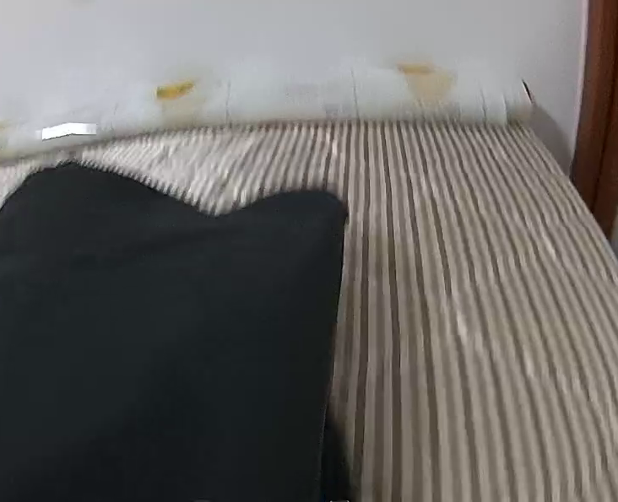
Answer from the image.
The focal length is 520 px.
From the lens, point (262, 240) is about 26 cm away.
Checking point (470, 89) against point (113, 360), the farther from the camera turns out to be point (470, 89).
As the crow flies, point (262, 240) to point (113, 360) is 10 cm.
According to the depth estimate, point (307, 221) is 28 cm from the camera.
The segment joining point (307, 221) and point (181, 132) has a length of 30 cm.
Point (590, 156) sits 51 cm from the camera.
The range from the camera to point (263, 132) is 50 cm.
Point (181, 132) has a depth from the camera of 53 cm.
